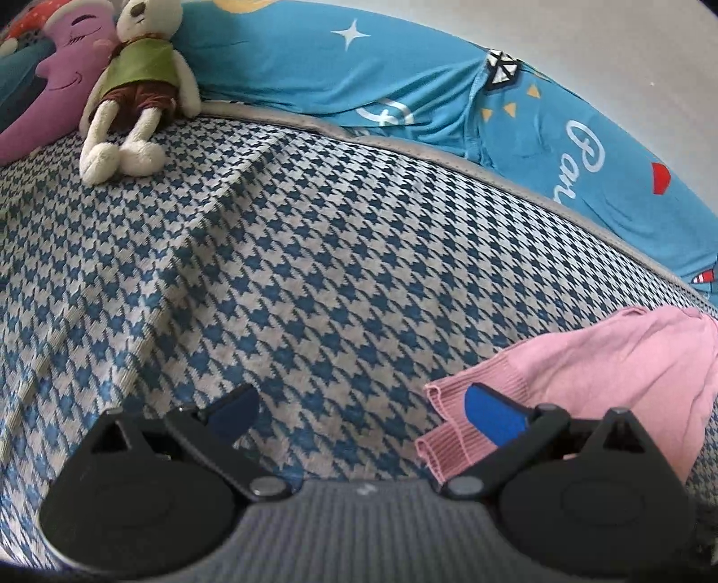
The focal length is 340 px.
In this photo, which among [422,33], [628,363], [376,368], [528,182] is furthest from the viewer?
[528,182]

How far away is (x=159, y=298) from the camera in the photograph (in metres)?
0.18

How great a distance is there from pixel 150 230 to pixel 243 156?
129 millimetres

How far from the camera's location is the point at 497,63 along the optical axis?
13.00 inches

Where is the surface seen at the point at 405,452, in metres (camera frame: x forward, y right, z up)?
(0.177, 0.023, -0.083)

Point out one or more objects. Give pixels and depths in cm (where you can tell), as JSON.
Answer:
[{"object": "purple moon cushion", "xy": [59, 76]}, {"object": "bed cover", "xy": [313, 268], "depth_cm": 24.3}, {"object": "plush rabbit", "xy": [134, 80], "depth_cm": 25.6}]

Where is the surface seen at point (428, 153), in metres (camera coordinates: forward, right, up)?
(0.389, 0.079, 0.193)

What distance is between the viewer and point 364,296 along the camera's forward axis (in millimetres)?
240

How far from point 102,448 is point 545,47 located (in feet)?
2.01

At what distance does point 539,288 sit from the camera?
0.29 metres

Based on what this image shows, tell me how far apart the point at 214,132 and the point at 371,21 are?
25.0 cm

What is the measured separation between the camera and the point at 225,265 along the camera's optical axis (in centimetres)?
22.9

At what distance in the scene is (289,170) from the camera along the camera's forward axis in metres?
0.31

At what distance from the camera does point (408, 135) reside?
1.294 feet

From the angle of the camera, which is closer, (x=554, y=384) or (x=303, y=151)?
(x=554, y=384)

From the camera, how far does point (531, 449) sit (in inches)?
2.60

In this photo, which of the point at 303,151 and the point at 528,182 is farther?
the point at 528,182

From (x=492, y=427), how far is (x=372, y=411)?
3.36 inches
